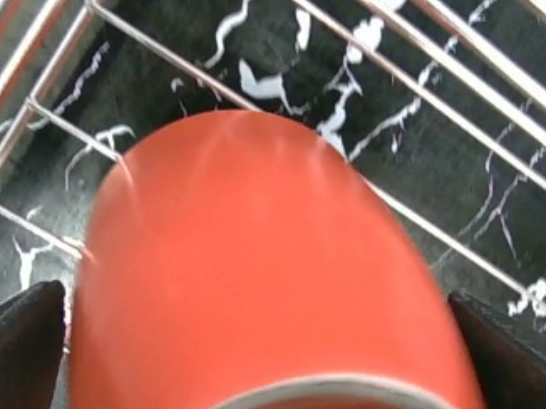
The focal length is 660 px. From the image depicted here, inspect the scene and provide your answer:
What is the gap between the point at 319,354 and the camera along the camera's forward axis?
0.088 m

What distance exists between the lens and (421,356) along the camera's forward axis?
0.311 ft

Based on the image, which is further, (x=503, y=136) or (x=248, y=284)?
(x=503, y=136)

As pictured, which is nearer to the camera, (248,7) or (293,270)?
(293,270)

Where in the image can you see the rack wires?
(381, 59)

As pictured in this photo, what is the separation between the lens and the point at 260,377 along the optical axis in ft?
0.278

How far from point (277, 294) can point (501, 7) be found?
149 mm

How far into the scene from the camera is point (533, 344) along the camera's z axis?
0.105 m

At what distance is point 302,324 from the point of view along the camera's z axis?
0.093m

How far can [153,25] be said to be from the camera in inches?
7.50

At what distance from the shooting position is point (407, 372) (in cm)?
9.0

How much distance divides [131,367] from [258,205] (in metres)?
0.039

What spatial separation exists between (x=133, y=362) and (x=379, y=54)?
0.139 meters

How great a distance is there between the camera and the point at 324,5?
0.646ft

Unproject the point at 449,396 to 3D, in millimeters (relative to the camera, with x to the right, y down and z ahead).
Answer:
(25, 27, 92)

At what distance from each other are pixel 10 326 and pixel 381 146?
0.441 ft

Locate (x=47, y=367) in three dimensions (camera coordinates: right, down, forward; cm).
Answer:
(-4.7, 3.4, 13.5)

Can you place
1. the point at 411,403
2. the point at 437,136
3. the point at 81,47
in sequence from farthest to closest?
the point at 437,136 > the point at 81,47 > the point at 411,403

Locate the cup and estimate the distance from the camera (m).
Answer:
[263, 359], 0.087 m
